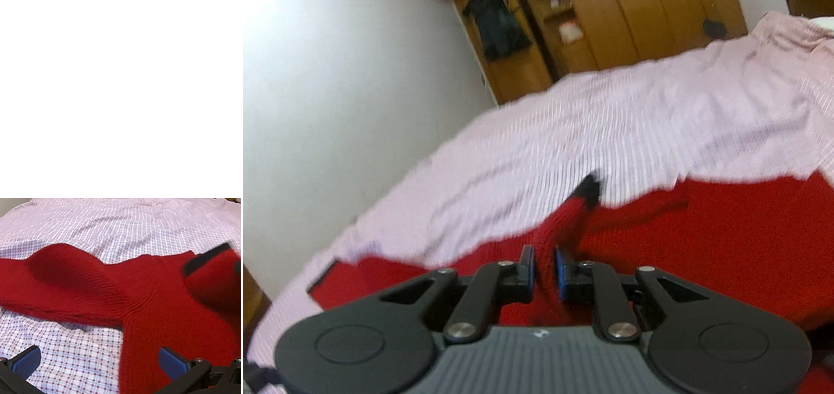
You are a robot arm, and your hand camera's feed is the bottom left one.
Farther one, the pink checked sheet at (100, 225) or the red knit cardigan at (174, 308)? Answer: pink checked sheet
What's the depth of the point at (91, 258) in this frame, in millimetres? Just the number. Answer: 284
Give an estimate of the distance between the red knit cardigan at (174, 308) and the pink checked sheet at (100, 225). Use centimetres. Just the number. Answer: 34.6
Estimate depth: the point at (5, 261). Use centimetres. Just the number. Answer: 32.8
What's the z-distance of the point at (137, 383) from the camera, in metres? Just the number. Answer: 0.173
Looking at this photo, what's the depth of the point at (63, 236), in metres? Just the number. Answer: 0.431
